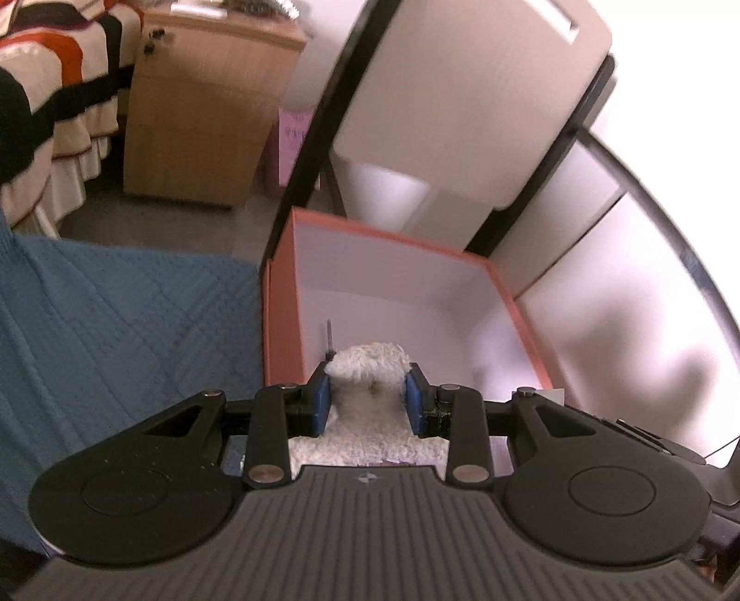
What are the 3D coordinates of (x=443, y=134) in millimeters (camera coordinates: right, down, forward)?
(91, -189, 387)

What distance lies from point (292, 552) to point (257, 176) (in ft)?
4.34

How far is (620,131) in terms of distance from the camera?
0.37 metres

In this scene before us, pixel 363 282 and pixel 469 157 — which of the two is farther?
pixel 363 282

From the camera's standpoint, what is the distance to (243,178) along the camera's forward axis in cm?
98.7

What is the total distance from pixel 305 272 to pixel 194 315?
0.15 meters

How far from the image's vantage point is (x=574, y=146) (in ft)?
1.42

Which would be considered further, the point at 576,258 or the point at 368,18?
the point at 576,258

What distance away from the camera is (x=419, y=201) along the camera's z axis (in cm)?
83.0

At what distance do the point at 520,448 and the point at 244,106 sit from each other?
0.97 m

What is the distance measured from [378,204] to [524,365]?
716 millimetres

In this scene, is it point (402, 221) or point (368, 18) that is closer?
point (368, 18)

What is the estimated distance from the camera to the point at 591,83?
14.17 inches

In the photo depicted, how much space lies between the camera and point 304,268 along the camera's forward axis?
1.465 feet

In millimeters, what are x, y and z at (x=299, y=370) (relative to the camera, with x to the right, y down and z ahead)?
(-54, 64, 261)

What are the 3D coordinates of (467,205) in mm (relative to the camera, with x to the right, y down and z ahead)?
(187, -158, 628)

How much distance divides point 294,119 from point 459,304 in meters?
1.01

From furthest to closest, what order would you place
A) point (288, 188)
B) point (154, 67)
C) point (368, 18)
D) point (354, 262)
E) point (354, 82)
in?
point (154, 67), point (354, 262), point (288, 188), point (354, 82), point (368, 18)

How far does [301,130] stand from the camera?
1193 mm

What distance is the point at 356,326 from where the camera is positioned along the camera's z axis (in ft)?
1.55

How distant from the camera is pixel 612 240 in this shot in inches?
15.48

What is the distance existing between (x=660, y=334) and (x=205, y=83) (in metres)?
1.06

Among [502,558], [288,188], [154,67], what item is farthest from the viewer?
[154,67]
